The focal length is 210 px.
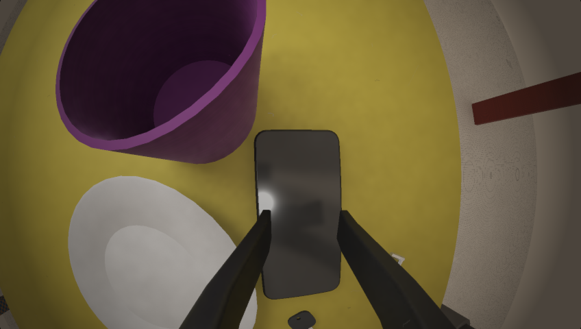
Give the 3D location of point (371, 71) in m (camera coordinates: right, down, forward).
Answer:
(0.082, -0.093, 0.183)

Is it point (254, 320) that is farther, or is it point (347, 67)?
point (347, 67)

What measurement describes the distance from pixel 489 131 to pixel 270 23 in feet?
7.229

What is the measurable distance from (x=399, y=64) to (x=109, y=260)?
360 mm

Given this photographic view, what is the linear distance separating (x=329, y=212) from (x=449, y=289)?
1.902 meters

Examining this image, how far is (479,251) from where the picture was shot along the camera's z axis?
48.36 inches

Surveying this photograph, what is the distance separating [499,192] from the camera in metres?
1.307

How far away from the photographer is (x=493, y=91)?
1.366 m

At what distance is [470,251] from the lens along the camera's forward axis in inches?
46.89

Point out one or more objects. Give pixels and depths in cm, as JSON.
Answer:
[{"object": "plate", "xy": [145, 253], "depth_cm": 13.5}, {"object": "mug", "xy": [163, 77], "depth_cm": 13.7}, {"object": "phone", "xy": [299, 210], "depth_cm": 15.6}, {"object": "key", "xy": [302, 321], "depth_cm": 15.8}]

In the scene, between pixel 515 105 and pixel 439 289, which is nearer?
pixel 439 289

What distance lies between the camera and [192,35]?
0.373 ft

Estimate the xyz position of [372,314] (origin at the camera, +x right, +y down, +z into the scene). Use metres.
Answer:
(0.091, 0.166, 0.175)

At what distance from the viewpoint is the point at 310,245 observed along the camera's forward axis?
0.157 m

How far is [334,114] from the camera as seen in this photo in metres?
0.173

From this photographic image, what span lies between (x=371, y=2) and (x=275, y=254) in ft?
0.980

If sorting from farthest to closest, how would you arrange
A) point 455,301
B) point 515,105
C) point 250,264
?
point 455,301 > point 515,105 > point 250,264

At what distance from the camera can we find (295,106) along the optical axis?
0.167 meters
